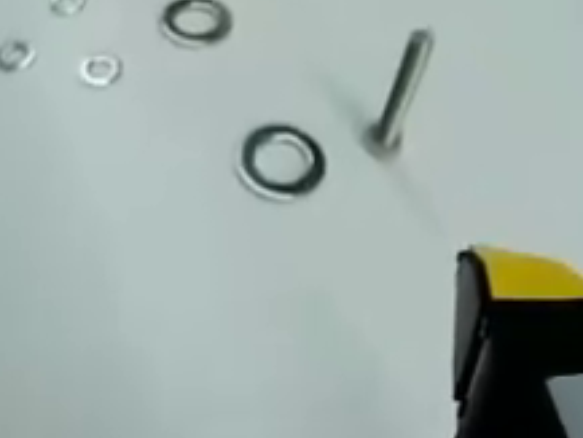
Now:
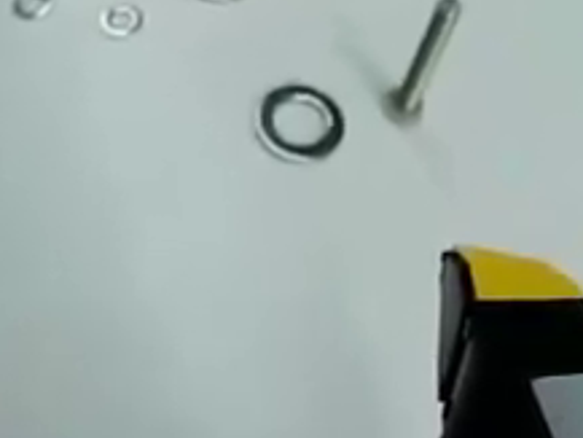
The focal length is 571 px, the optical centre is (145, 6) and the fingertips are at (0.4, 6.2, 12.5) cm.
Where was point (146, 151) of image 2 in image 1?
[129, 194]
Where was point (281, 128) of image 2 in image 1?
[262, 167]
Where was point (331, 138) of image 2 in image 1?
[313, 175]
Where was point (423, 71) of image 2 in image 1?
[400, 104]
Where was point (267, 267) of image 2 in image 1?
[252, 301]
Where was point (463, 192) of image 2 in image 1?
[445, 215]
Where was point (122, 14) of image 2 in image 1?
[101, 63]
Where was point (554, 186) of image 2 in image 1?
[539, 208]
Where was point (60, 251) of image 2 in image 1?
[47, 289]
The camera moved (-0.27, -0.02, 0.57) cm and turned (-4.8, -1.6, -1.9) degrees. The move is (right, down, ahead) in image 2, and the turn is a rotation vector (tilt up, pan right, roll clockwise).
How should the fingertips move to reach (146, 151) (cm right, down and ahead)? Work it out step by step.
In image 1: (129, 194)
Lens distortion: small
Corrected for the turn = (129, 194) rotated by (4.8, 1.6, 1.9) degrees = (140, 142)
Parallax in y = 142 - 151 = -9 px, too small to triangulate
Depth: about 20.7 cm
Right of the camera = (x - centre x) * depth / focal length = (146 - 145) * 20.7 / 571 = 0.0 cm
Down from the camera = (y - centre y) * depth / focal length = (151 - 6) * 20.7 / 571 = 5.3 cm
Offset = (right, down, depth) - fingertips = (0.0, 5.3, 20.7) - (0.4, 6.2, 12.5) = (-0.4, -0.9, 8.2) cm
Between the fingers? no
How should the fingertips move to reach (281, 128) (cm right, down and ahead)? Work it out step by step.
In image 1: (262, 167)
Lens distortion: small
Corrected for the turn = (262, 167) rotated by (4.8, 1.6, 1.9) degrees = (272, 121)
Parallax in x = 272 - 281 = -9 px, too small to triangulate
Depth: about 21.2 cm
Right of the camera: about 5.2 cm
Down from the camera: about 4.7 cm
Offset = (right, down, depth) - fingertips = (5.2, 4.7, 21.2) - (0.4, 6.2, 12.5) = (4.8, -1.5, 8.7) cm
Between the fingers? no
